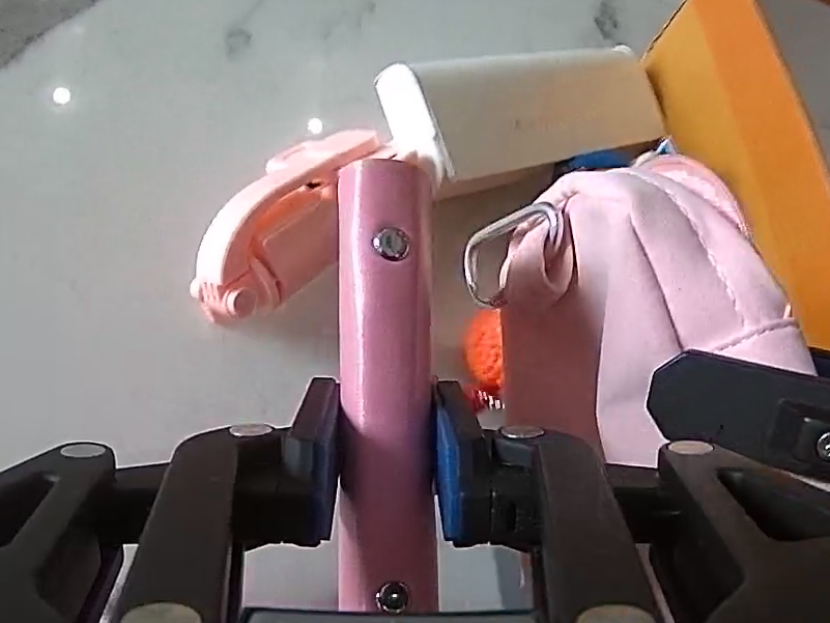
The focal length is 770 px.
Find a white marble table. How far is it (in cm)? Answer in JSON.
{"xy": [26, 39], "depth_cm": 35.2}
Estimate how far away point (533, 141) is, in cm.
33.2
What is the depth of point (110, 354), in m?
0.286
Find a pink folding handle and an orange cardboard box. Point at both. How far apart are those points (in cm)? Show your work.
Pink folding handle: at (265, 235), depth ≈ 28.5 cm
Orange cardboard box: at (750, 153), depth ≈ 32.1 cm
Gap across the image ≈ 21.2 cm
Depth gap = 32.1 - 28.5 = 3.6 cm
Total distance = √(gap across the image² + depth gap²) = √(21.2² + 3.6²) = 21.5 cm
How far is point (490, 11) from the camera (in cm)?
44.6
